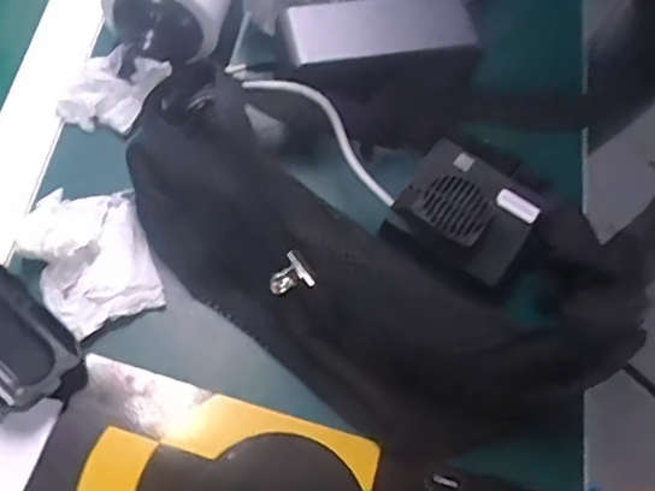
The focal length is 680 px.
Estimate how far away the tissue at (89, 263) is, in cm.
38.0
